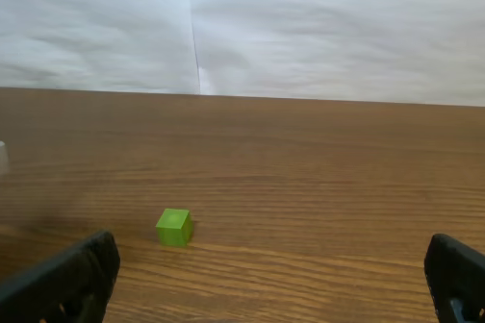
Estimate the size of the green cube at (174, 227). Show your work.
Physical size ≈ 3.7 cm
Edge pixels: (174, 209), (174, 246)
Size in the image = 246 - 209 = 37 px
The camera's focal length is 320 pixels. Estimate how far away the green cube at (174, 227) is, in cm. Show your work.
Distance from the camera = focal length · physical size / size in the image = 320 · 3.7 / 37 = 32.0 cm
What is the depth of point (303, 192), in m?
0.390
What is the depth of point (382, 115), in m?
0.570
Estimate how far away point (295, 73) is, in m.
0.617
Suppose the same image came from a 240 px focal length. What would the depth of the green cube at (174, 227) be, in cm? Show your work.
Distance from the camera = focal length · physical size / size in the image = 240 · 3.7 / 37 = 24.0 cm
